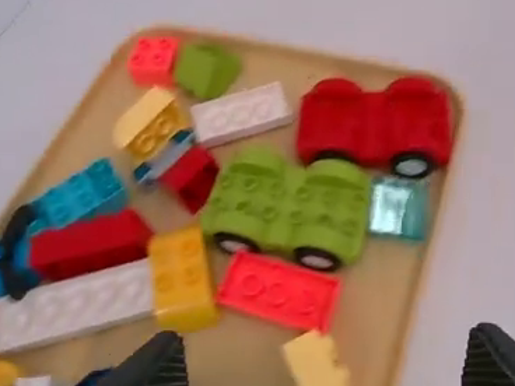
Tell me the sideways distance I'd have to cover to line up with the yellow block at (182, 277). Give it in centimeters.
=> 7.9 to the left
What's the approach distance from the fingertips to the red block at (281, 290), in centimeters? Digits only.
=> 16.9
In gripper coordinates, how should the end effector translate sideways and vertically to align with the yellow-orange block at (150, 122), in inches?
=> 4.5 to the left; 2.5 down
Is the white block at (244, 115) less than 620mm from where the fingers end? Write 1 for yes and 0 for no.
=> 1
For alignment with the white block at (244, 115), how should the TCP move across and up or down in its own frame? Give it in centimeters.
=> 5.4 to the left; 6.3 down
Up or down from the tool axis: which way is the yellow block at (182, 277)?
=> down
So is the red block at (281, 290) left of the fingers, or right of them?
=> left
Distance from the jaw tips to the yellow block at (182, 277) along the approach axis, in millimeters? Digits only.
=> 173
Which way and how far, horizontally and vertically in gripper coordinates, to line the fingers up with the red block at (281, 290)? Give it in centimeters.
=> 2.4 to the left; 12.5 down
